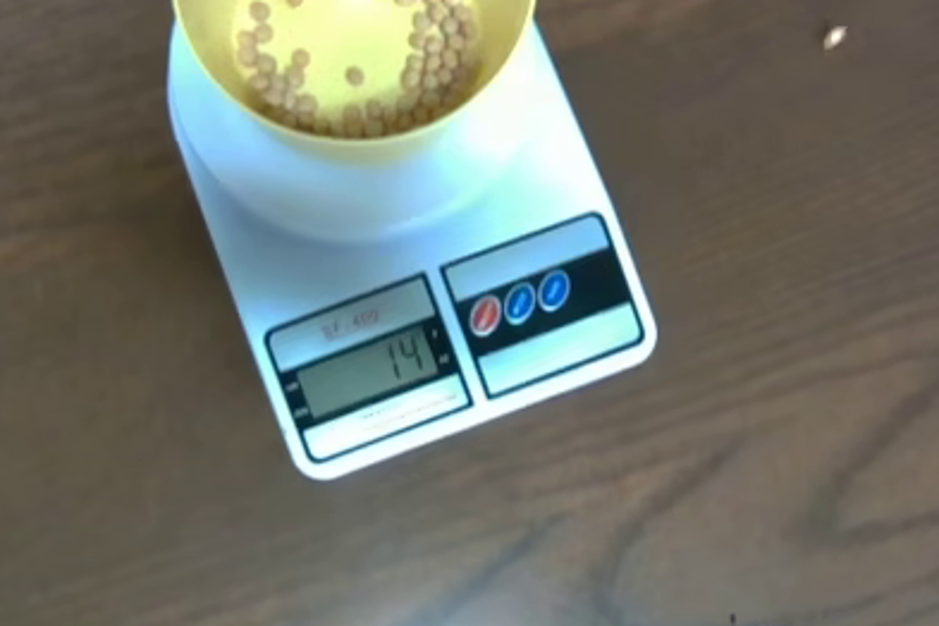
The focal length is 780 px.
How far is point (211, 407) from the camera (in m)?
0.321
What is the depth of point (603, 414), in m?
0.319
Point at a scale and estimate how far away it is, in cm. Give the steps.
Location: (397, 259)
Edges: (222, 265), (582, 136)
Size in the image = sqrt((582 - 222)^2 + (265 - 136)^2) = 382 px
True size ≈ 15.1 cm
Distance from the camera = focal length * true size / size in the image = 780 * 15.1 / 382 = 30.8 cm
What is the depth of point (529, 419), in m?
0.319
